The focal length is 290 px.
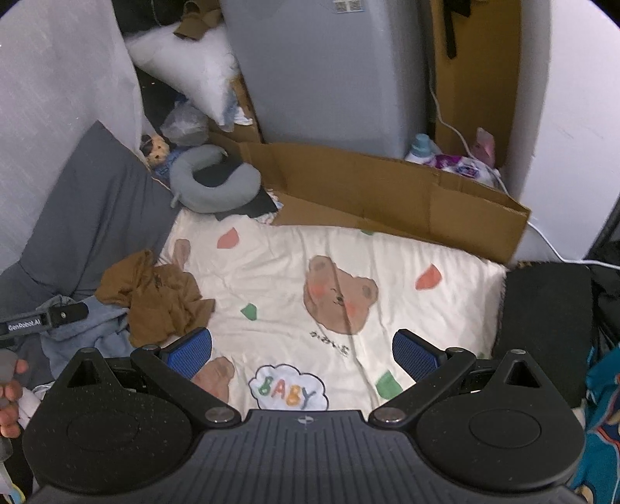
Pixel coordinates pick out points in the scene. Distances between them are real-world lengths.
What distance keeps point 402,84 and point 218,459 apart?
78.9 centimetres

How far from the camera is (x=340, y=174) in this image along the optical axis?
81.5 centimetres

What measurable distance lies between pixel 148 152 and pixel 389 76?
0.812 metres

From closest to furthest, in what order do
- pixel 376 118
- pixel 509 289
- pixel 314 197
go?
pixel 509 289
pixel 376 118
pixel 314 197

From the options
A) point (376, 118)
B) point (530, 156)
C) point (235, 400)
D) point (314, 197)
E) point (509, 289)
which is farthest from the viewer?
point (314, 197)

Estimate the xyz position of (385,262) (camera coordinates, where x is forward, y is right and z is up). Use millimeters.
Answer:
(736, 207, -18)

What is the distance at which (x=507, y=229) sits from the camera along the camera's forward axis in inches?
21.64

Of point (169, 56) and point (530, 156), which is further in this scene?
point (169, 56)

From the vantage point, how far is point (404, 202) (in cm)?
73.6

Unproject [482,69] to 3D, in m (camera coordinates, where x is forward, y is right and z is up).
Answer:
(0.580, 0.508, 0.537)

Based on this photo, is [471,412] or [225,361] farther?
[225,361]

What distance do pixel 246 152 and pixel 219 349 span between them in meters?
0.651

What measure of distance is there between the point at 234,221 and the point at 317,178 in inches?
11.63

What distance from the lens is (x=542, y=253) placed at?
0.541m

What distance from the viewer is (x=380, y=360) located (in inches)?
22.93

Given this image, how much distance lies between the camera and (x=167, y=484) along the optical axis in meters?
0.032

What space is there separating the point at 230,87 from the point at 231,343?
75.2 centimetres

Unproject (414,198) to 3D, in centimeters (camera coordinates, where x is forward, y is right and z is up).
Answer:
(70.8, 28.3, 15.0)

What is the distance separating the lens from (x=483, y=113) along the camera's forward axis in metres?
0.691

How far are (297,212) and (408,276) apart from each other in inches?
17.64

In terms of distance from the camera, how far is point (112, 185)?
72.3cm

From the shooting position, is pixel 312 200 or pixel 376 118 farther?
pixel 312 200

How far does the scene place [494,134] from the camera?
2.356ft
